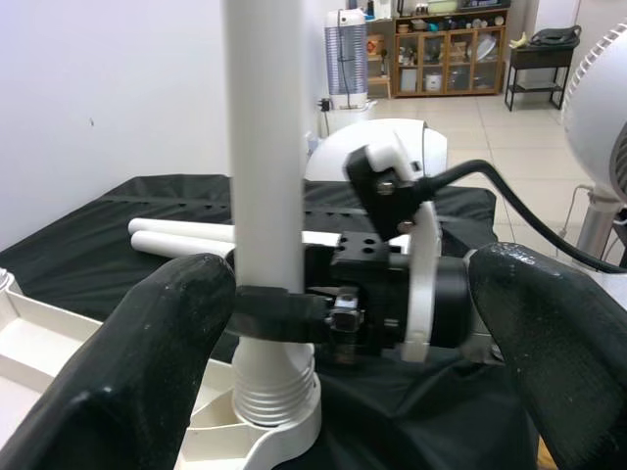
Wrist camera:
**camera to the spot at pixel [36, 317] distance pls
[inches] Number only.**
14.2

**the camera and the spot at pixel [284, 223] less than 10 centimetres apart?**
no

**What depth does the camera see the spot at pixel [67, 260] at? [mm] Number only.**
506

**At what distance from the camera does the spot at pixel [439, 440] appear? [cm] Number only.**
25.0

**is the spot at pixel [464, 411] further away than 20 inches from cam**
no

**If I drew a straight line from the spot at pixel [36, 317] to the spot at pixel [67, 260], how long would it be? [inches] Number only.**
6.5

